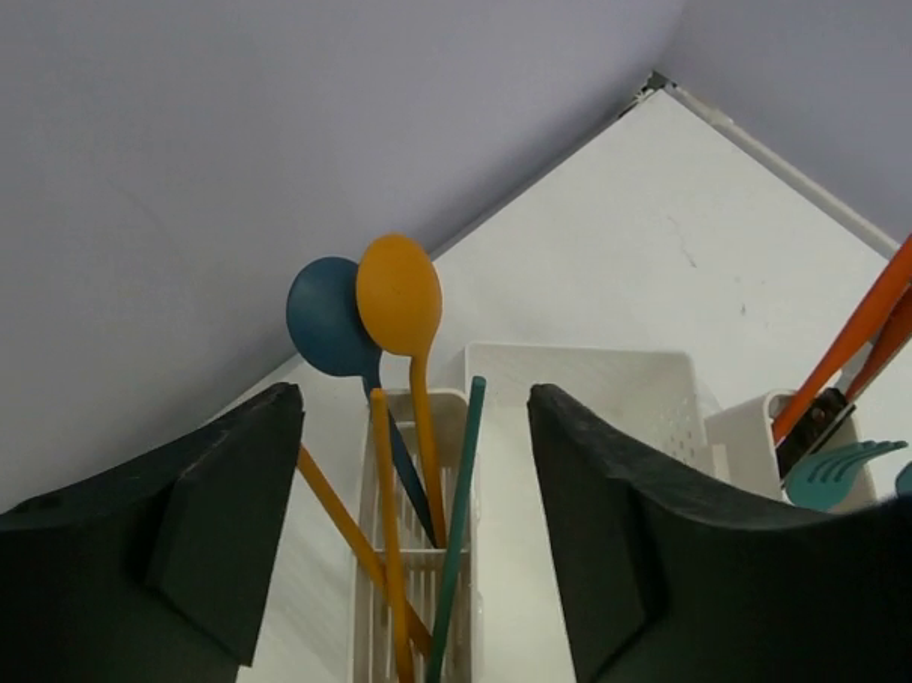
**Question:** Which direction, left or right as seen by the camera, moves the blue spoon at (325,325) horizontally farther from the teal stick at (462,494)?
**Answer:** left

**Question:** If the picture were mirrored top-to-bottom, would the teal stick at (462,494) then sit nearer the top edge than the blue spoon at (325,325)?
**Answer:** yes

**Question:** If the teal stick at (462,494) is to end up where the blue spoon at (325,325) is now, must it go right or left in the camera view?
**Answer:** left

